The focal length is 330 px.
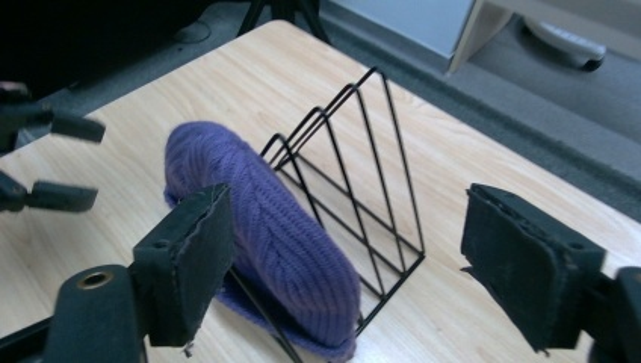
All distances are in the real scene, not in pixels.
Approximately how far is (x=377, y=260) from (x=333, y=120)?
0.656 feet

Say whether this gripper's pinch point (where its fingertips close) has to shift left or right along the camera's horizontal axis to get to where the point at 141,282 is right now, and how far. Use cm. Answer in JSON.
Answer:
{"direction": "left", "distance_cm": 4.3}

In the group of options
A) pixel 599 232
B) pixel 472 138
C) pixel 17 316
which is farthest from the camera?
pixel 472 138

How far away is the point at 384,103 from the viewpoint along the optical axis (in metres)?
0.46

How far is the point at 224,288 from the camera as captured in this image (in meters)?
0.26

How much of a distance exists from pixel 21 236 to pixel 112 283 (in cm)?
38.9

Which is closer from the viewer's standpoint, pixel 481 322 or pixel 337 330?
pixel 337 330

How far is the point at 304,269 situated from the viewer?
0.18m

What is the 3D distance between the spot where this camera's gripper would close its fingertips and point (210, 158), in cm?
9.1

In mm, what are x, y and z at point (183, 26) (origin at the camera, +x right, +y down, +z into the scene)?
(-671, -762, 1609)

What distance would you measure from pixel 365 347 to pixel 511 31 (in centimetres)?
185.1

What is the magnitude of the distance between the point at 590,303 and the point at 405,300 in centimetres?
26.5

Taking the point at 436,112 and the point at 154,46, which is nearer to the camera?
the point at 436,112

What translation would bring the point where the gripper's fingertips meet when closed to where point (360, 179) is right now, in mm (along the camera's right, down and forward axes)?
(39, -9, 276)

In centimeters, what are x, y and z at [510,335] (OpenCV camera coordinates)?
(17.3, 14.0, 29.6)

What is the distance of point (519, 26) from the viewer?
164.9 cm

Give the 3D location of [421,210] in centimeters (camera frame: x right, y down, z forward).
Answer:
(11.3, 3.3, 36.8)

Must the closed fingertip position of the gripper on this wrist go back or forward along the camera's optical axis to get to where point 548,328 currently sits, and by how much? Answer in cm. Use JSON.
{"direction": "back", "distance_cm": 4.5}

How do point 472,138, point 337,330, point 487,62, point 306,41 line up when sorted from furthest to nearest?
1. point 487,62
2. point 306,41
3. point 472,138
4. point 337,330

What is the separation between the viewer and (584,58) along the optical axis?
150.6cm

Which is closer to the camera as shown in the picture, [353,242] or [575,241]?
[575,241]

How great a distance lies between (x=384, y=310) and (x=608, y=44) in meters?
1.23

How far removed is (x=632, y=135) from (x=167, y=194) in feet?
5.38

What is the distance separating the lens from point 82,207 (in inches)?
10.16

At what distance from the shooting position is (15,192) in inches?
9.06

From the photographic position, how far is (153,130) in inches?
16.71

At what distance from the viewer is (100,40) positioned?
4.439ft
